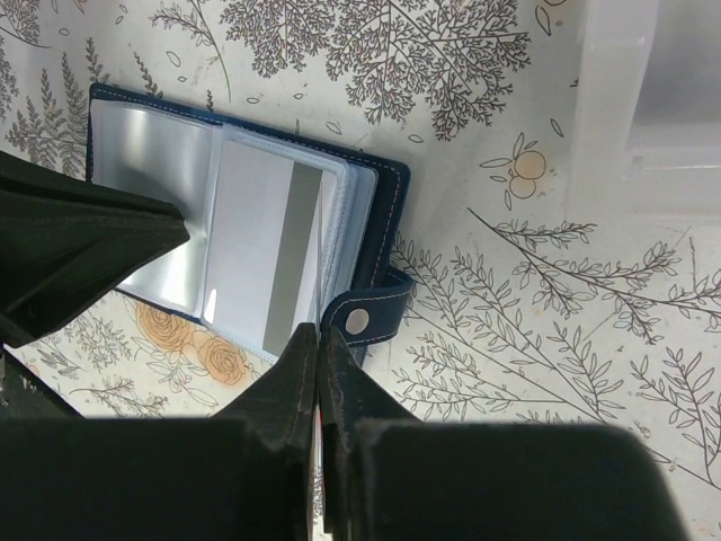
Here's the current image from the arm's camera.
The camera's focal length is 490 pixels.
The distance from the camera to point [683, 343] is 17.0 cm.
Looking through the camera, point [309, 356] is about 11.2 cm away.
The depth at point [277, 299] is 20.5 cm.
The estimated depth of point [409, 62] from the camera is 17.4 cm.
The Euclidean distance from point [409, 62] to point [309, 356] measures 11.6 cm.
Point [277, 299] and point [355, 103] sit about 8.5 cm from each other.
